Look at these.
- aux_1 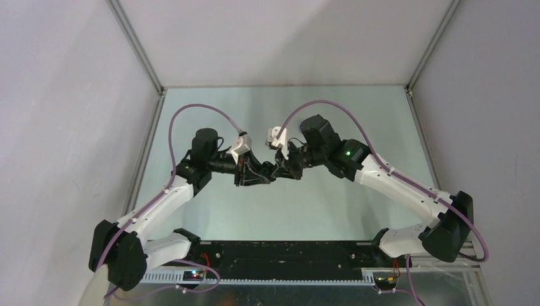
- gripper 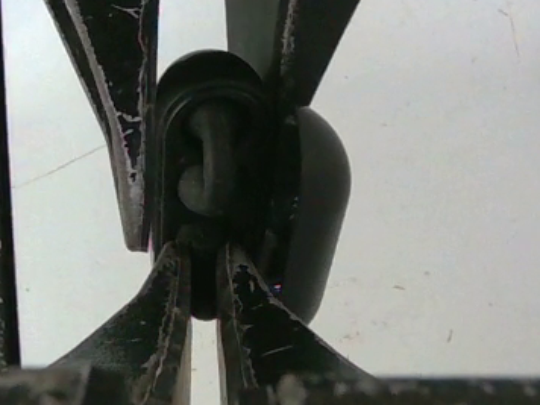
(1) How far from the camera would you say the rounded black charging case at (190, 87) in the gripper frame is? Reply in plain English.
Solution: Looking through the camera, the rounded black charging case at (190, 87) in the gripper frame is about 12.5 centimetres away.
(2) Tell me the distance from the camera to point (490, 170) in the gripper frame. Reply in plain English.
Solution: Point (490, 170) in the gripper frame has a depth from the camera of 38.5 centimetres.
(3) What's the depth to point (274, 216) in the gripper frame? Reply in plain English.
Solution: The camera depth at point (274, 216) in the gripper frame is 13.7 centimetres.
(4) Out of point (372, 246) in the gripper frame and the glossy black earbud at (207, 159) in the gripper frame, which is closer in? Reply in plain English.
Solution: Of point (372, 246) in the gripper frame and the glossy black earbud at (207, 159) in the gripper frame, the shallower in depth is the glossy black earbud at (207, 159) in the gripper frame.
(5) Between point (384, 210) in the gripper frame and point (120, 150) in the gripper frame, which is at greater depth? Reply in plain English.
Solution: Checking point (384, 210) in the gripper frame against point (120, 150) in the gripper frame, the farther from the camera turns out to be point (384, 210) in the gripper frame.
